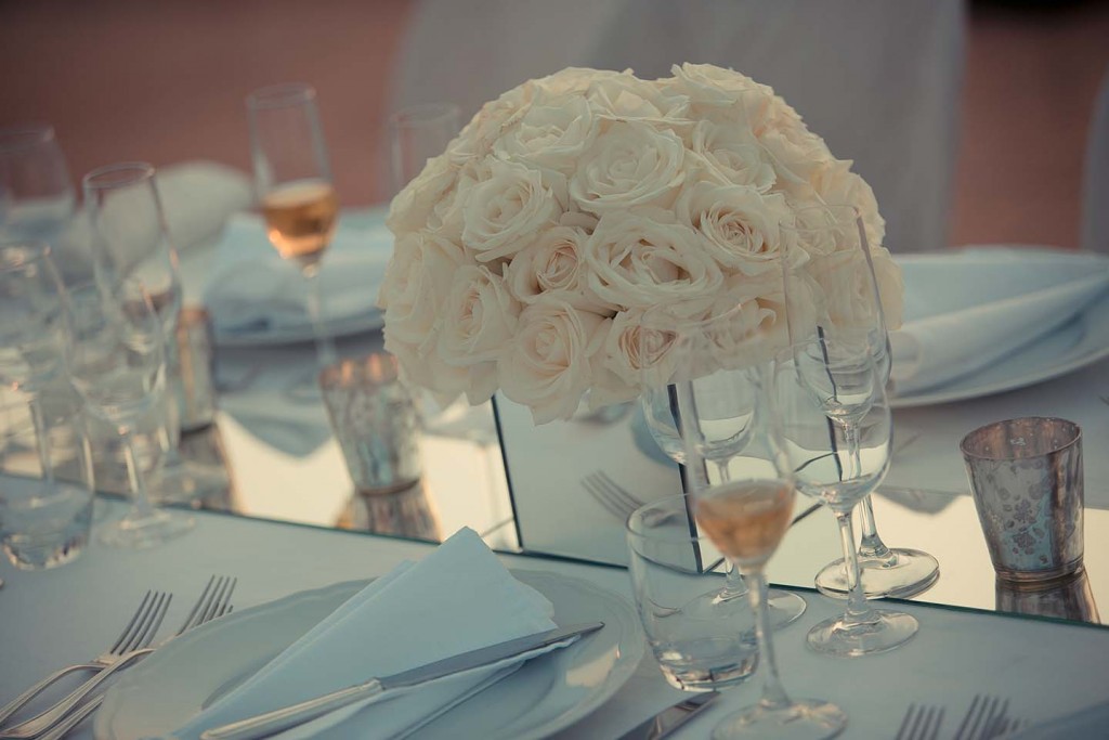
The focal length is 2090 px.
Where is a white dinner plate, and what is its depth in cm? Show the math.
Position in the image: (302, 332)
Opposite edges: (216, 340), (383, 321)
Size in the image = sqrt((383 - 216)^2 + (340 - 321)^2) = 168 px
Real size: about 13.7 cm
Depth = focal length * real size / size in the image = 2090 * 13.7 / 168 = 170.4 cm
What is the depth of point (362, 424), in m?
1.414
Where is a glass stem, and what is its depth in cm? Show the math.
Position in the image: (766, 644)
Opposite edges: (754, 569), (775, 708)
Size in the image = sqrt((775 - 754)^2 + (708 - 569)^2) = 141 px
Real size: about 7.1 cm
Depth = focal length * real size / size in the image = 2090 * 7.1 / 141 = 105.2 cm
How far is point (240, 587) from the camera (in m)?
1.308
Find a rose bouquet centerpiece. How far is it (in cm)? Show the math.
Position in the image: (604, 233)
Opposite edges: (382, 304), (848, 163)
Size in the image = sqrt((848 - 382)^2 + (304 - 163)^2) = 487 px
Real size: about 27.2 cm
Depth = focal length * real size / size in the image = 2090 * 27.2 / 487 = 116.7 cm
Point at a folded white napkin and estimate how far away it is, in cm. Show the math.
Position in the image: (282, 282)
Opposite edges: (204, 288), (388, 260)
Size in the image = sqrt((388 - 204)^2 + (288 - 260)^2) = 186 px
Real size: about 15.4 cm
Depth = focal length * real size / size in the image = 2090 * 15.4 / 186 = 173.0 cm
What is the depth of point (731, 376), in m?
1.068
